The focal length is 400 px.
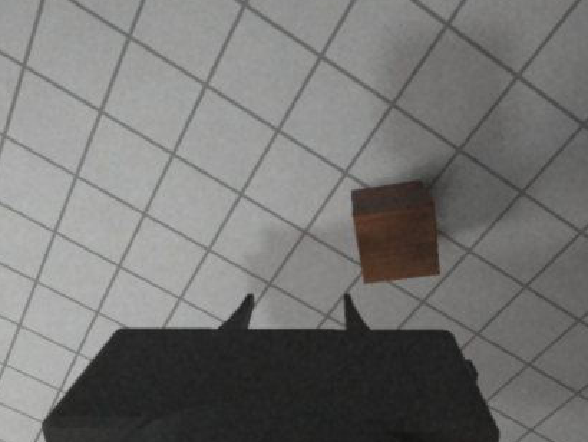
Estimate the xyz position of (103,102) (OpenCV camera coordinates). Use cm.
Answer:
(-8.2, -5.1, 17.7)

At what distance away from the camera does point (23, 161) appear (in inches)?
7.61

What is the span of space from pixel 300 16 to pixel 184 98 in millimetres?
59

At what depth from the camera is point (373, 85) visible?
161 millimetres

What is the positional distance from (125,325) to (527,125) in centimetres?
22.2

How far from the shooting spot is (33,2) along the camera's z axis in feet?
0.539

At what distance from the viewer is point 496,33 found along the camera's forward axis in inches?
5.82

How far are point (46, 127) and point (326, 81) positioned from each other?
12.7cm

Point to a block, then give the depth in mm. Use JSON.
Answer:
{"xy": [395, 231], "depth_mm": 152}

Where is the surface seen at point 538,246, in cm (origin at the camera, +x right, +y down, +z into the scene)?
(11.3, 1.2, 17.9)

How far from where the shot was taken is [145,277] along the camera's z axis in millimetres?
212

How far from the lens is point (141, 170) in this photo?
7.40 inches

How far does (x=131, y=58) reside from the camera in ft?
0.552

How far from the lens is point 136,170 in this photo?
0.188 meters
